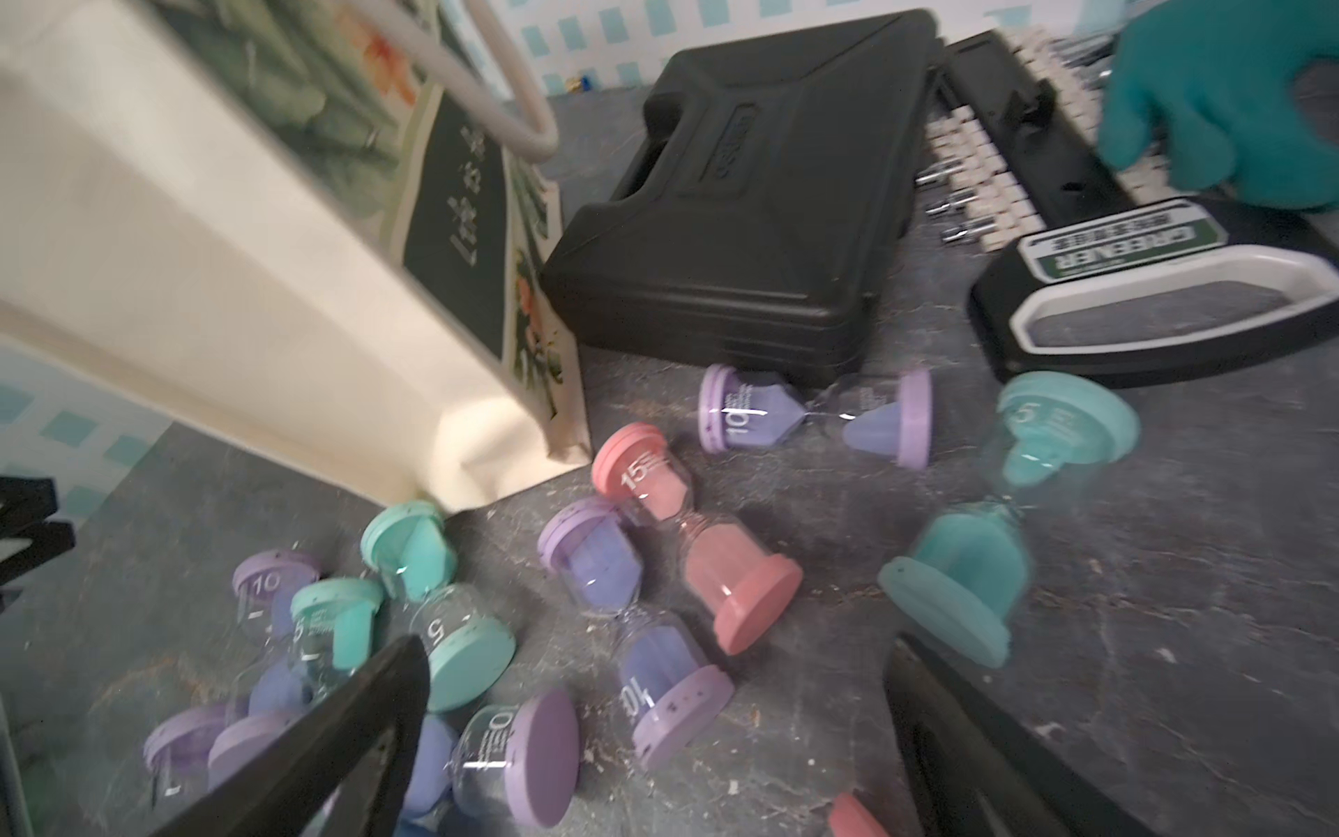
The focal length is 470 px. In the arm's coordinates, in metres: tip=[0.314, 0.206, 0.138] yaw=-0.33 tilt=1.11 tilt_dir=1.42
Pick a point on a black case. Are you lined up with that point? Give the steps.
Black case: at (727, 263)
Going straight down, the gripper lands at: (763, 719)
Gap right in the image ≈ 0.015 m, ignoring height (the point only appears left of the landing spot because of the viewpoint)
Gap up in the image ≈ 0.178 m
Image right, in the arm's axes = (cos(yaw), sin(yaw)) = (cos(-0.33), sin(-0.33)) = (0.946, -0.324)
Image up, in the arm's axes = (-sin(yaw), cos(yaw)) = (0.324, 0.946)
Move = gap right × image right + gap up × image up = 0.015 × (0.946, -0.324) + 0.178 × (0.324, 0.946) = (0.072, 0.164) m
Target = tip + move = (0.314, 0.206) + (0.072, 0.164) = (0.386, 0.370) m
Distance to move = √(0.072² + 0.164²) = 0.179 m
Lined up (within 0.02 m)? 0.179 ≥ 0.02, so no
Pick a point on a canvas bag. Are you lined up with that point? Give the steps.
Canvas bag: at (276, 239)
Going straight down, the gripper lands at: (763, 719)
Gap right in the image ≈ -0.135 m
Gap up in the image ≈ 0.130 m
Image right, in the arm's axes = (cos(yaw), sin(yaw)) = (cos(-0.33), sin(-0.33)) = (0.946, -0.324)
Image up, in the arm's axes = (-sin(yaw), cos(yaw)) = (0.324, 0.946)
Move = gap right × image right + gap up × image up = -0.135 × (0.946, -0.324) + 0.130 × (0.324, 0.946) = (-0.086, 0.167) m
Target = tip + move = (0.314, 0.206) + (-0.086, 0.167) = (0.228, 0.373) m
Distance to move = √((-0.086)² + 0.167²) = 0.188 m
Lined up (within 0.02 m)? 0.188 ≥ 0.02, so no
